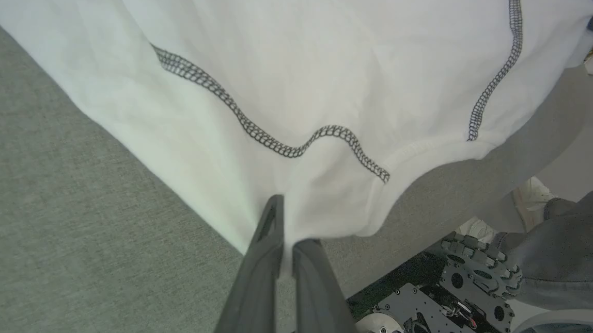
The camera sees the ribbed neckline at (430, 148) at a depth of 18.1 centimetres.
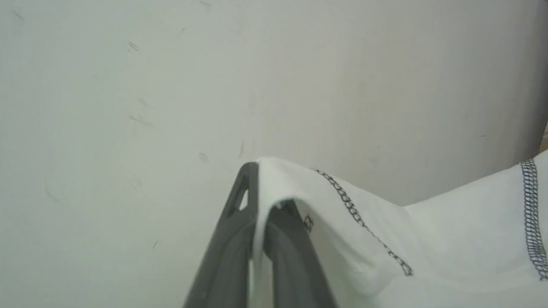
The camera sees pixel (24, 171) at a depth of 34.9 centimetres.
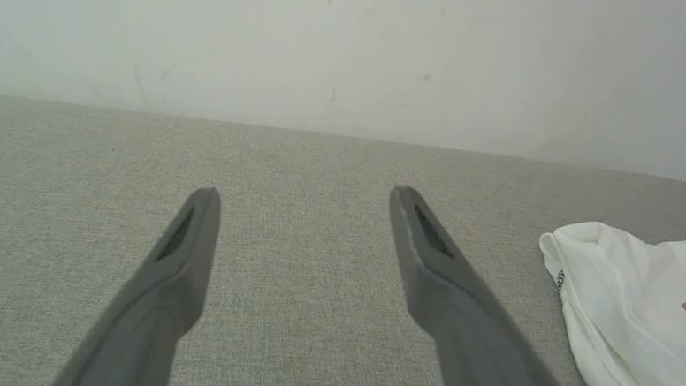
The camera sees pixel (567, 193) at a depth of 43.7 centimetres.
